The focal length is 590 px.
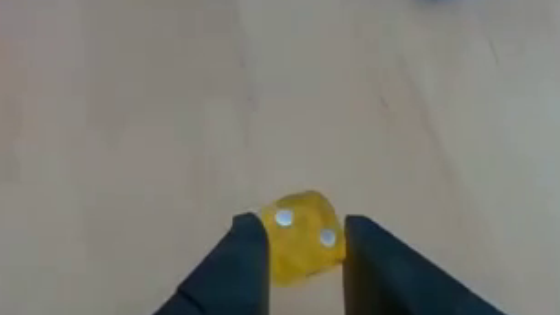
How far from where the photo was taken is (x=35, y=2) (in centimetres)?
21.1

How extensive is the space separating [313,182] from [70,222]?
0.073m

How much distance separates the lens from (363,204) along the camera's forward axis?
0.592ft

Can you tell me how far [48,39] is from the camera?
0.203 meters

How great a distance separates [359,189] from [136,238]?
2.69 inches

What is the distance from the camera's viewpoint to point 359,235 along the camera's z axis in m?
0.099

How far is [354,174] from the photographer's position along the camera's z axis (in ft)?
0.611

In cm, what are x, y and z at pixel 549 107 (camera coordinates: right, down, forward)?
(9.3, -1.8, 21.0)

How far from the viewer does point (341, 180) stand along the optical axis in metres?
0.184

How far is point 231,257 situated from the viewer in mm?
87

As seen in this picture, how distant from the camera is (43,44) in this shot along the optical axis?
7.92 inches

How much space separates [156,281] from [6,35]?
0.107 metres

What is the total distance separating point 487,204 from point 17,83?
6.14 inches

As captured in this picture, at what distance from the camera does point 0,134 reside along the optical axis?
0.180m

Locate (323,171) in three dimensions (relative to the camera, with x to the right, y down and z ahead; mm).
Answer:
(13, 4, 186)

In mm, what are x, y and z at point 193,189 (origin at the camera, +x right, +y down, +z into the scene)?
(-26, 10, 177)
